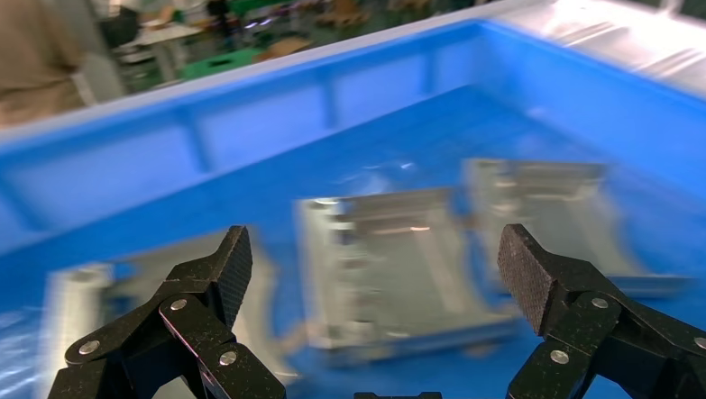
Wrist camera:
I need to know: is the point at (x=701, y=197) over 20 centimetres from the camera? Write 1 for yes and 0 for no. 1
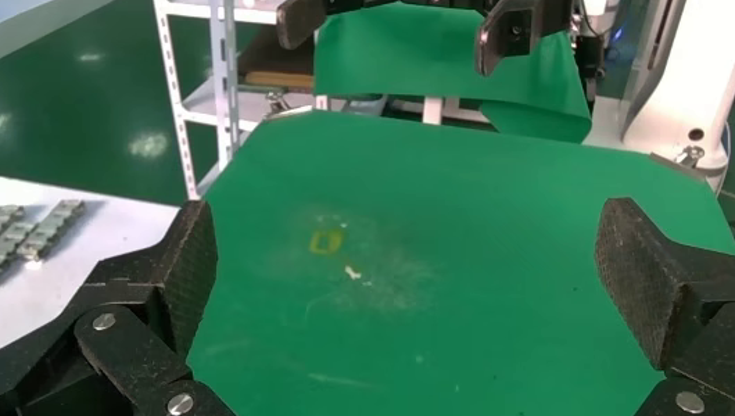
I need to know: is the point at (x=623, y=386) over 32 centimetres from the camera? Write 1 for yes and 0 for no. 1
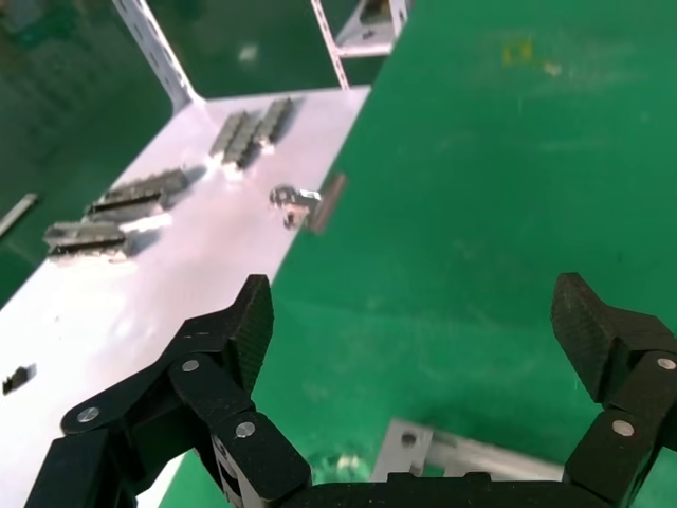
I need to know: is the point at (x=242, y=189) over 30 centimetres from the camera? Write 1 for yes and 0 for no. 1
